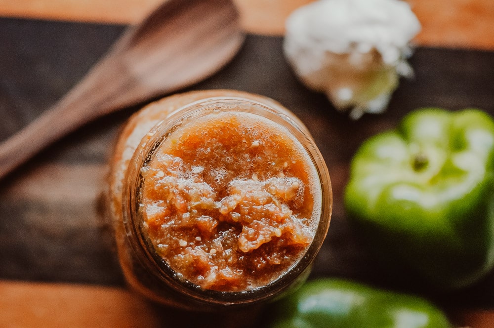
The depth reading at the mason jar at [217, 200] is 10.3 inches.
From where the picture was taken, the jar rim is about 10.4 inches away.
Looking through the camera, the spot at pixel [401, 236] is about 13.6 inches away.
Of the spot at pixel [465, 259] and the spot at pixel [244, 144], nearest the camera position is the spot at pixel [244, 144].
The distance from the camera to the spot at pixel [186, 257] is 10.2 inches.
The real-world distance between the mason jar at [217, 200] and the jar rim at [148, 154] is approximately 1.2 inches.
